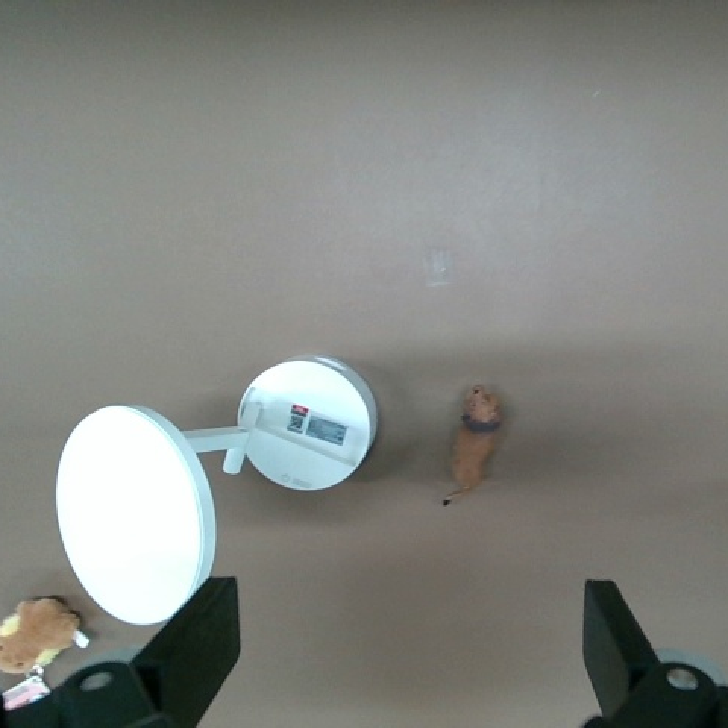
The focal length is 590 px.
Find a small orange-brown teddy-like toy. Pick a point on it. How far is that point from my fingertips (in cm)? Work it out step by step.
Where the fingertips would meet: pixel (413, 592), depth: about 16.4 cm
Small orange-brown teddy-like toy: pixel (43, 625), depth: about 56.5 cm
Ahead = object depth - fingertip depth = 56.5 - 16.4 = 40.1 cm
Right of the fingertips: about -38.5 cm
Down from the fingertips: about 18.5 cm
Straight-line distance = sqrt(ahead^2 + right^2 + down^2) = sqrt(40.1^2 + (-38.5)^2 + 18.5^2) = 58.6 cm
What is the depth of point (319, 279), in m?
0.52
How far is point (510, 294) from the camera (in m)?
0.52
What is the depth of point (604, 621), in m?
0.13
